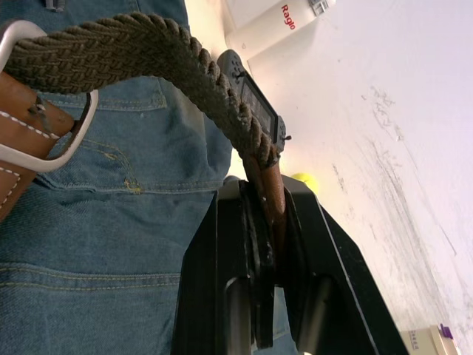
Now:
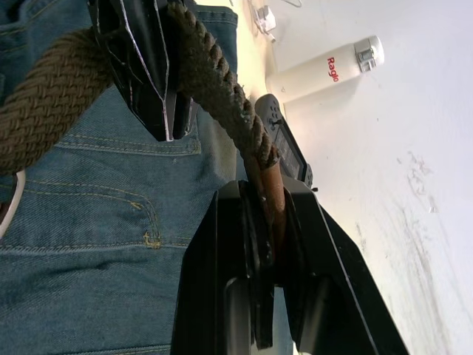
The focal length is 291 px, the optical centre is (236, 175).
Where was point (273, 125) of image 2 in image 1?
[236, 78]
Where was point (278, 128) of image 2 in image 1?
[243, 82]
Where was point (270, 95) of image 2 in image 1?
[230, 50]
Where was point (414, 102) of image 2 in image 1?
[370, 38]
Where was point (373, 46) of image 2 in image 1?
out of view
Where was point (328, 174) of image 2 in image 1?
[300, 123]
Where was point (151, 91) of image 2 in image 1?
moved
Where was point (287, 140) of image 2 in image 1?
[254, 93]
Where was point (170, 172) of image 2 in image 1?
[139, 125]
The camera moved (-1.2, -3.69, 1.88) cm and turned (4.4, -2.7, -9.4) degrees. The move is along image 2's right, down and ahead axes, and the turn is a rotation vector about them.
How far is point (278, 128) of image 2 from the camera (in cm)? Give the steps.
Match in image 1: (243, 82)
Lens distortion: small
Corrected for the turn = (243, 82) rotated by (-4.4, 2.7, 9.4) degrees = (269, 109)
Parallax in y = 109 − 128 = -19 px
Pixels from centre = 109 − 175 = -66 px
Depth = (focal length × move down − pixels from centre × move ahead) / parallax = (291 × (-3.69) − (-66) × 1.88) / (-19) = (-1073.79 − (-124.08)) / (-19) = -949.71 / (-19) = 50.0 cm
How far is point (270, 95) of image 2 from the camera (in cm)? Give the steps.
Match in image 1: (230, 50)
Lens distortion: small
Corrected for the turn = (230, 50) rotated by (-4.4, 2.7, 9.4) degrees = (262, 77)
Parallax in y = 77 − 95 = -18 px
Pixels from centre = 77 − 175 = -98 px
Depth = (focal length × move down − pixels from centre × move ahead) / parallax = (291 × (-3.69) − (-98) × 1.88) / (-18) = (-1073.79 − (-184.24)) / (-18) = -889.55 / (-18) = 49.4 cm
